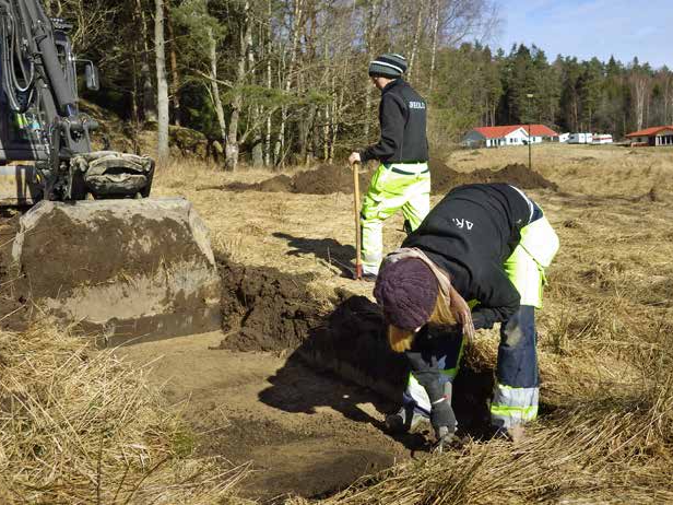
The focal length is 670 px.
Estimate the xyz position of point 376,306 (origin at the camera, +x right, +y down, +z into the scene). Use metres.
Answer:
(0.32, 0.43, 5.23)

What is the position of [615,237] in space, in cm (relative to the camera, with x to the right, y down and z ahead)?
(326, -17, 765)

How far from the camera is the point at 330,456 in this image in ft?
12.1

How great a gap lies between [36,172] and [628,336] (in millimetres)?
6661

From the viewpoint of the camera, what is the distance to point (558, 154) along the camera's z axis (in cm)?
3296

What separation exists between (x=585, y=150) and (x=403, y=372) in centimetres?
4056

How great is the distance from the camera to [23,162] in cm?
903

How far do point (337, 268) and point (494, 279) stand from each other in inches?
152

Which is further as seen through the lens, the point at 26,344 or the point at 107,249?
the point at 107,249

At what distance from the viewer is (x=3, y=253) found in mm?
5718

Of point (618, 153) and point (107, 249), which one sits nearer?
point (107, 249)

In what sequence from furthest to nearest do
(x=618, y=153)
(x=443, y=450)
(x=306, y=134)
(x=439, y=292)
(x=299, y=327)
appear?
(x=618, y=153) > (x=306, y=134) > (x=299, y=327) > (x=443, y=450) > (x=439, y=292)

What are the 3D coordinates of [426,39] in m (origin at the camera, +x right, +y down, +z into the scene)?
(3.65, -8.59, 26.77)

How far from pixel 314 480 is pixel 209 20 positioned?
16.0 m

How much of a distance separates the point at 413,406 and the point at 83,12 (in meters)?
20.5

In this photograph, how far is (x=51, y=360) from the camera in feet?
13.4

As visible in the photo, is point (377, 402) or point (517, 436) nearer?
point (517, 436)

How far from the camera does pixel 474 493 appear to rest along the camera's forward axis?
2.43 meters

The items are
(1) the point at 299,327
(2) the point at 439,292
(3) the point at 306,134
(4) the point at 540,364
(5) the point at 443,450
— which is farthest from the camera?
(3) the point at 306,134

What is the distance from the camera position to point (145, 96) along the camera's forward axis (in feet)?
84.8

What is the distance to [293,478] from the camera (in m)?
3.43

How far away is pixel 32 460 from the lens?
284 cm

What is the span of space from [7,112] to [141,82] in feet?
64.5
